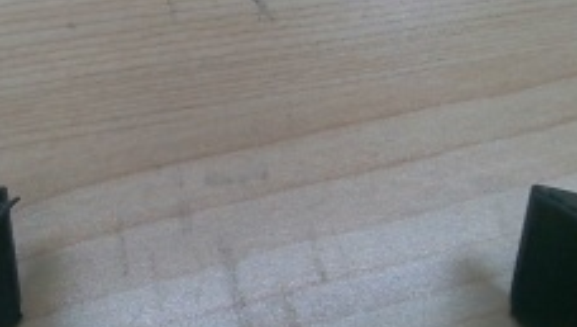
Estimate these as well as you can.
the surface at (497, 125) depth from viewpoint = 123 millimetres
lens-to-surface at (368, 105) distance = 122 millimetres
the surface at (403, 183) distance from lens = 114 millimetres
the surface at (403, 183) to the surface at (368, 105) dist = 19 millimetres
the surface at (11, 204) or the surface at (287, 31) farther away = The surface at (287, 31)
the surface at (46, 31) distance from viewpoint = 122 millimetres
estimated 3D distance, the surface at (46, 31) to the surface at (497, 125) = 102 millimetres
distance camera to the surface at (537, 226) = 88 millimetres
